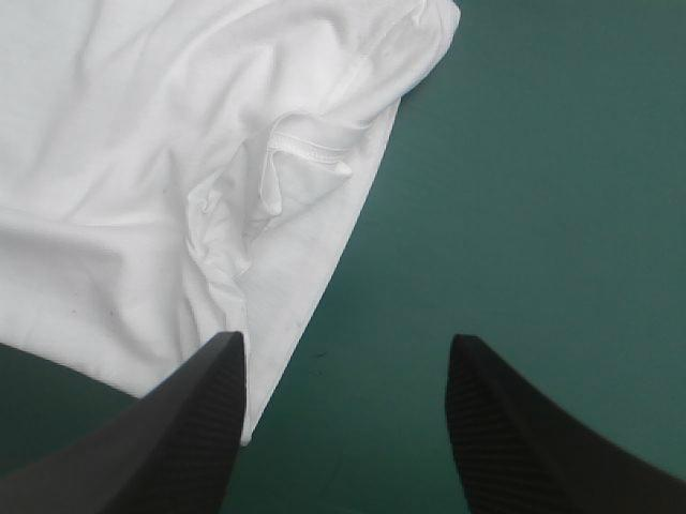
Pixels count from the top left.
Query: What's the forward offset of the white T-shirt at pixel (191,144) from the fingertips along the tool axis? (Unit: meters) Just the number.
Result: 0.180
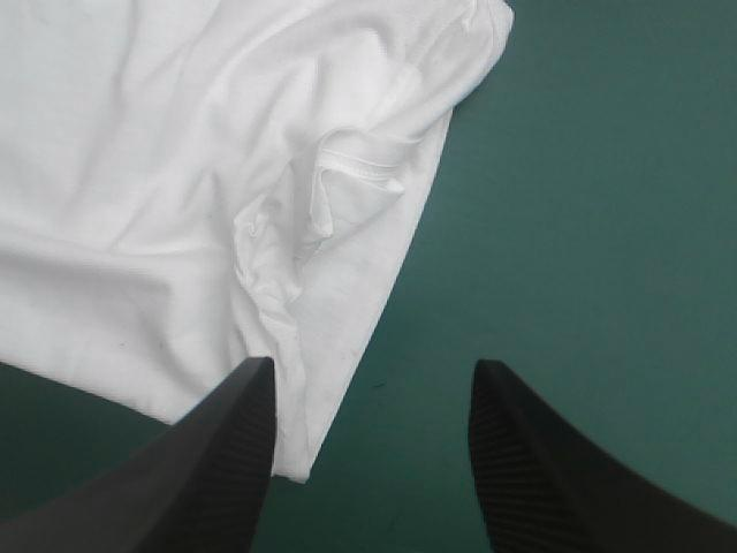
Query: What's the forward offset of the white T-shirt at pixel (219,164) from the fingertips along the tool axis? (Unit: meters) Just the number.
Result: 0.186
